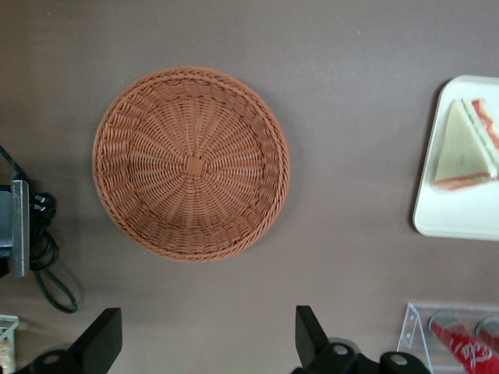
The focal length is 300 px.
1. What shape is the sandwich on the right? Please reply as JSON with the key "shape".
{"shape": "triangular"}
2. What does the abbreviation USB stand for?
Universal Serial Bus
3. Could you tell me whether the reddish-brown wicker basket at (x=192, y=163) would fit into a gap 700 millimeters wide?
Yes.
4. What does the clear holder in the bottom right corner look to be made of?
Clear plastic or acrylic
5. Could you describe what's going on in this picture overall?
A camera looks down on a grey-brown surface with a round woven basket near the middle and a sandwich on a white tray at the right. Red cans sit in a clear holder at the bottom right, and a metal device with black cables is at the left edge. Two dark gripper fingers reach in from the bottom.
